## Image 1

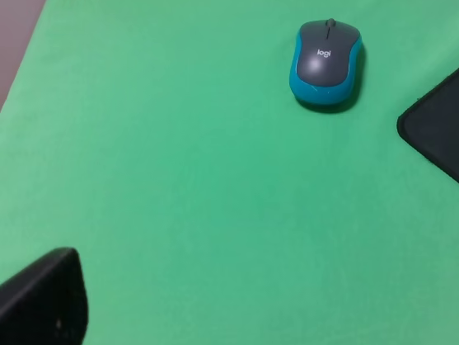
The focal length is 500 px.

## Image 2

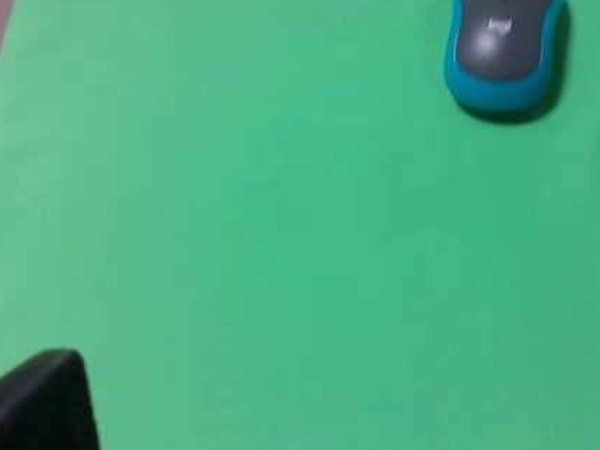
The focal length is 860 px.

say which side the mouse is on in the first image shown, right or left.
right
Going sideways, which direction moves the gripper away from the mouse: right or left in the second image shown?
left
